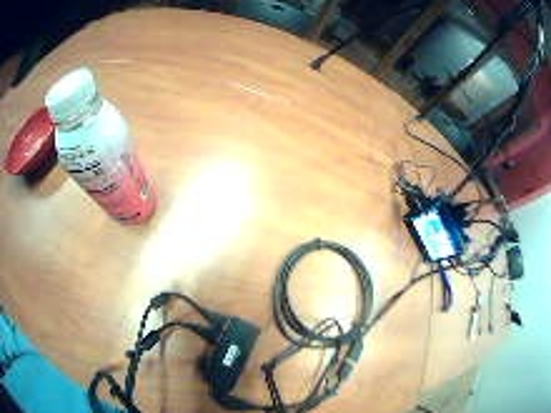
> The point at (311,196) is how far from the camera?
0.321 meters.
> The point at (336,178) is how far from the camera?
0.354 meters.
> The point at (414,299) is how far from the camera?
0.300 meters.
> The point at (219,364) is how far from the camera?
0.170 meters.
